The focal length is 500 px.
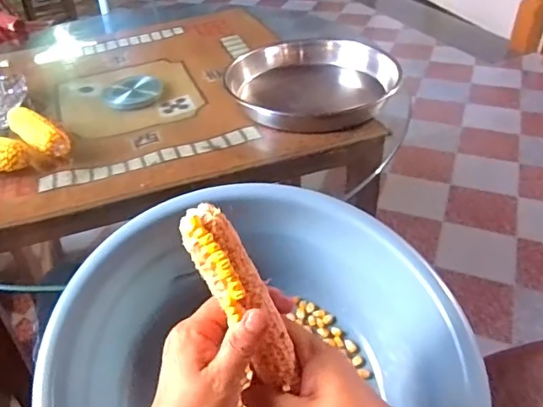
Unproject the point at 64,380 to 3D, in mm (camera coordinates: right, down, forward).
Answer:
(-174, 147, 407)

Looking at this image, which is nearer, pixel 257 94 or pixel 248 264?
pixel 248 264

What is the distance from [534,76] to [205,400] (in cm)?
250.3

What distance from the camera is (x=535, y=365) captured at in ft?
2.243

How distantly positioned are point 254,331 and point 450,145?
1.647 meters

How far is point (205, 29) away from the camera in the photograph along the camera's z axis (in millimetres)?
1112

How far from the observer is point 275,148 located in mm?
746

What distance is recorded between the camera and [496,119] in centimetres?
196.4

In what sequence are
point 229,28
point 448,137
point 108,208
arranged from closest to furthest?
point 108,208 < point 229,28 < point 448,137

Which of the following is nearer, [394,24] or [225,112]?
[225,112]

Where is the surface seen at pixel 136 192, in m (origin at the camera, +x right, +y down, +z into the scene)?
(-0.186, -0.015, 0.665)

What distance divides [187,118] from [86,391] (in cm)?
51.3

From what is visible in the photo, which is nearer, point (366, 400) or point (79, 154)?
point (366, 400)

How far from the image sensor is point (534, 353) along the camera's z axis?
69.5 centimetres

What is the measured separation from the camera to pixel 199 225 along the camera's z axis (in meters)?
0.324

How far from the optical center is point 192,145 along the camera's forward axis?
74.8cm

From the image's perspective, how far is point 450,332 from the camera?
449 millimetres

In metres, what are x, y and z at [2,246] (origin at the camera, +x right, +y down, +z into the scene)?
(-0.348, 0.056, 0.611)

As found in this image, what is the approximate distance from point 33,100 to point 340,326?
716mm

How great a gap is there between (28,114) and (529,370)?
77.8 centimetres

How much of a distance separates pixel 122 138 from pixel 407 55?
1.992 meters

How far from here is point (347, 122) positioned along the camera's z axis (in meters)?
0.779

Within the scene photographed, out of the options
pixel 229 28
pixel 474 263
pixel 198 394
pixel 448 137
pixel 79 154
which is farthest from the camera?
pixel 448 137
